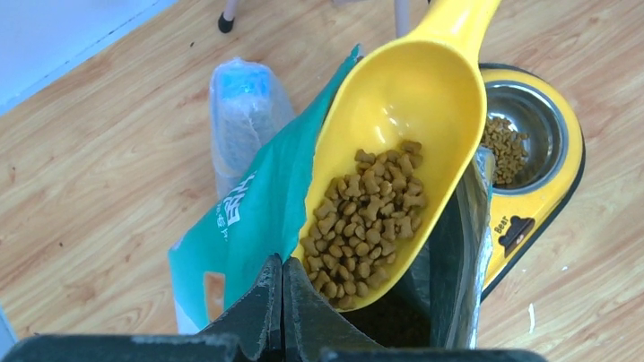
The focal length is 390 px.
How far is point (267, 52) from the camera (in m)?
0.509
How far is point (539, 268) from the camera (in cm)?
45.8
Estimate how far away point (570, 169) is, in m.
0.429
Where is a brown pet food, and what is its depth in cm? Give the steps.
Location: (373, 202)
Endpoints: (325, 192), (400, 238)
Size in pixels = sqrt((400 - 325)**2 + (238 - 192)**2) = 88 px
True size ~ 3.6 cm
Distance from the camera = focal length * true size / size in pixels = 390 * 3.6 / 88 = 16.0 cm
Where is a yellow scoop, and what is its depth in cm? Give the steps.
Location: (410, 96)
Endpoints: (330, 107), (461, 173)
Size in pixels = sqrt((461 - 330)**2 + (173 - 107)**2) = 147 px
True size ~ 5.7 cm
Distance from the camera = focal length * true size / size in pixels = 390 * 5.7 / 147 = 15.1 cm
